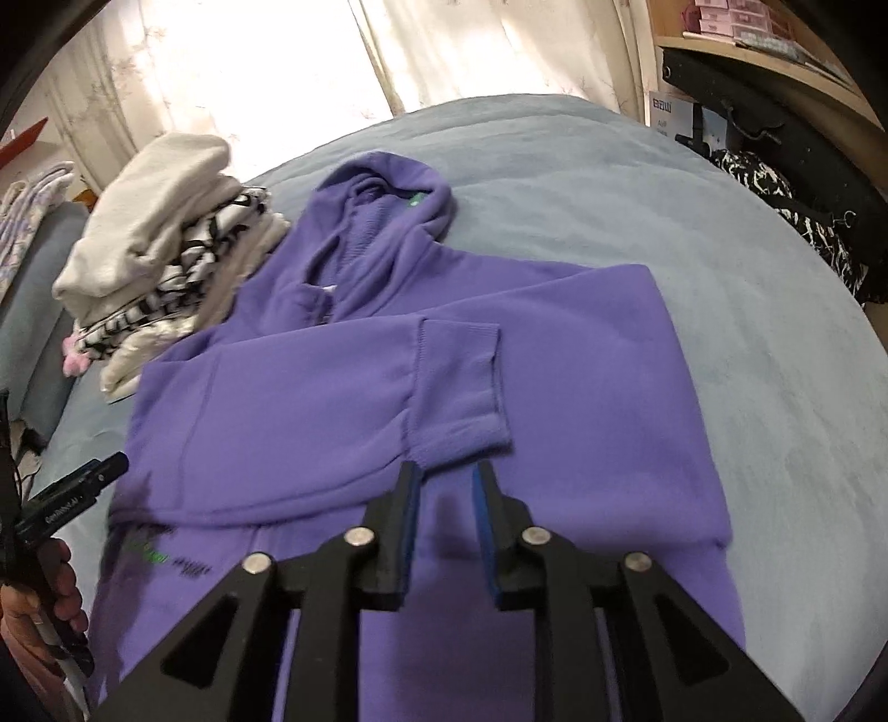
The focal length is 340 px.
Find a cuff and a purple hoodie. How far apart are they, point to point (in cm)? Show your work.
Cuff: pixel (458, 417), depth: about 17.7 cm
Purple hoodie: pixel (276, 420), depth: about 20.8 cm
Offset in the image plane: about 12.0 cm
Depth offset = 20.8 - 17.7 = 3.1 cm
Total distance = sqrt(offset in the image plane^2 + depth offset^2) = sqrt(12.0^2 + 3.1^2) = 12.4 cm
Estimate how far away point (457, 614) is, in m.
0.13
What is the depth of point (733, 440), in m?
0.14
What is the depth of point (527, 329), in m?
0.21
